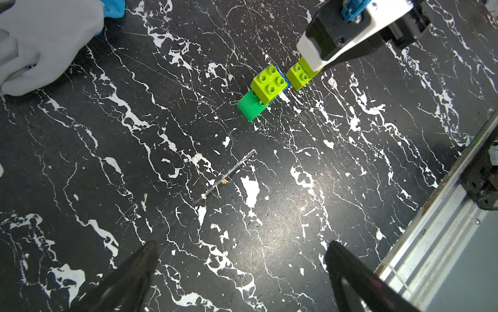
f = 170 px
(1) In the camera's image, would moving the grey glove straight to the right head it toward the top lime brick at pixel <268, 83>?
1) no 2) yes
Solution: 2
(2) If the grey glove drifted to the left in the image, would it gain clearance from the top lime brick at pixel <268, 83>?
1) yes 2) no
Solution: 1
